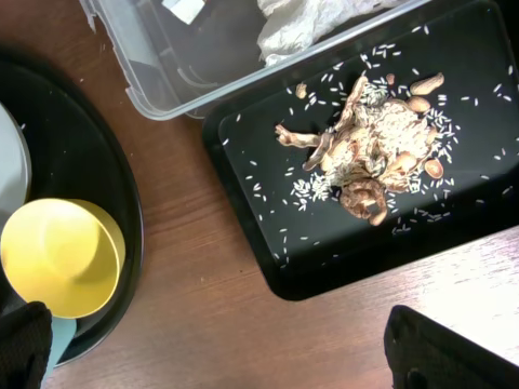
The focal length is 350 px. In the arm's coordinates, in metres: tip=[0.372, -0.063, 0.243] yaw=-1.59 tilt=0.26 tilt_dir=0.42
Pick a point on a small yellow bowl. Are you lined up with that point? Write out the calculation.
Small yellow bowl: at (62, 237)
Where the gripper would land: (247, 182)
Gap right in the image ≈ -0.194 m
Gap up in the image ≈ -0.062 m
Image right, in the arm's axes = (cos(yaw), sin(yaw)) = (cos(-1.59), sin(-1.59)) = (-0.019, -1.000)
Image up, in the arm's axes = (-sin(yaw), cos(yaw)) = (1.000, -0.019)
Move = gap right * image right + gap up * image up = -0.194 * (-0.019, -1.000) + (-0.062) * (1.000, -0.019) = (-0.058, 0.195) m
Goal = tip + move = (0.372, -0.063) + (-0.058, 0.195) = (0.314, 0.132) m
Distance to move = sqrt((-0.058)^2 + 0.195^2) = 0.203 m
Lined up (within 0.02 m)? 0.203 >= 0.02, so no
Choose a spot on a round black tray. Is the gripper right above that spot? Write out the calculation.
Round black tray: at (81, 169)
Where the gripper would land: (247, 182)
Gap right in the image ≈ -0.167 m
Gap up in the image ≈ 0.011 m
Image right, in the arm's axes = (cos(yaw), sin(yaw)) = (cos(-1.59), sin(-1.59)) = (-0.019, -1.000)
Image up, in the arm's axes = (-sin(yaw), cos(yaw)) = (1.000, -0.019)
Move = gap right * image right + gap up * image up = -0.167 * (-0.019, -1.000) + 0.011 * (1.000, -0.019) = (0.014, 0.167) m
Goal = tip + move = (0.372, -0.063) + (0.014, 0.167) = (0.386, 0.104) m
Distance to move = sqrt(0.014^2 + 0.167^2) = 0.168 m
Lined up (within 0.02 m)? 0.168 >= 0.02, so no
